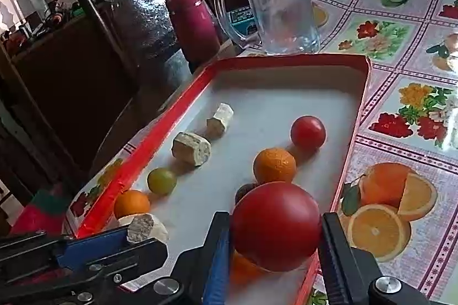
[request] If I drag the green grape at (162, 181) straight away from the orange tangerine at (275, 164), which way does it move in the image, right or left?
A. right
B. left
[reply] B
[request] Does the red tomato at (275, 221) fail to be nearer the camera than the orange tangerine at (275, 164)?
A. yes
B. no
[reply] B
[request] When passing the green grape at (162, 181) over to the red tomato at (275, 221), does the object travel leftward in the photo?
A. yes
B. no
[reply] B
